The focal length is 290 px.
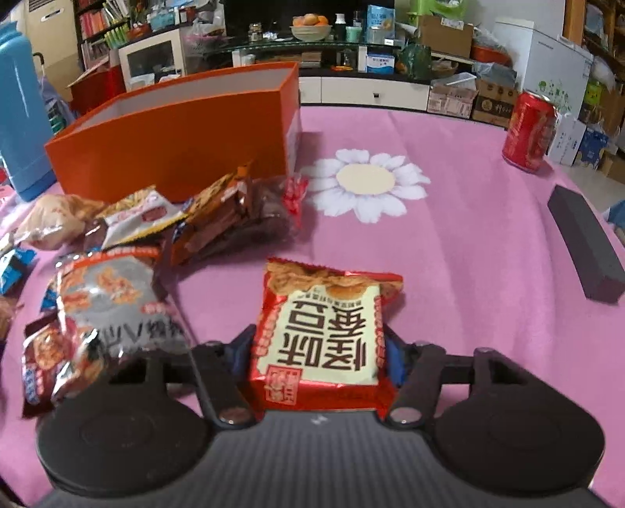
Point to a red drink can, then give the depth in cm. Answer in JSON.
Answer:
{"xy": [529, 130], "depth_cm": 28.5}

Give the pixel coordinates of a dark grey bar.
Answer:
[586,242]

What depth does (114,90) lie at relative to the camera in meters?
1.23

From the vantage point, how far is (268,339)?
110 millimetres

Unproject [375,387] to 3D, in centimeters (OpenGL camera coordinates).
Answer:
(2.0, -4.7, -9.9)

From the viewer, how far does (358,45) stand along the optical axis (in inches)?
46.31

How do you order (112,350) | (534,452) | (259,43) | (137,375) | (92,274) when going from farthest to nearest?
(259,43), (92,274), (112,350), (137,375), (534,452)

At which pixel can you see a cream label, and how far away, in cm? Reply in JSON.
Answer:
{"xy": [324, 335], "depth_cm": 11.5}

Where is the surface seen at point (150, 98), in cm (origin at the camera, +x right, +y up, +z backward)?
(-24.2, 22.9, -31.3)

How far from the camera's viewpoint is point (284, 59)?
1.27 metres

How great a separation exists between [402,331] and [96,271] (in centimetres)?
18.9

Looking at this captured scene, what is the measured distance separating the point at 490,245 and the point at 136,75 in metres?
2.05

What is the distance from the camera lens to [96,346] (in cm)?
10.9

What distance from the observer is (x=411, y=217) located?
241 millimetres

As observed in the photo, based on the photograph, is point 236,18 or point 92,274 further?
point 236,18

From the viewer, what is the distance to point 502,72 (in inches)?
42.97

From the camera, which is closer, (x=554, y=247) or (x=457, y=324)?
(x=457, y=324)

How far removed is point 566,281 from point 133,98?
56.3cm

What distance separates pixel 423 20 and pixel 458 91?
453 millimetres

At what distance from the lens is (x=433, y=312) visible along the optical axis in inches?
6.86
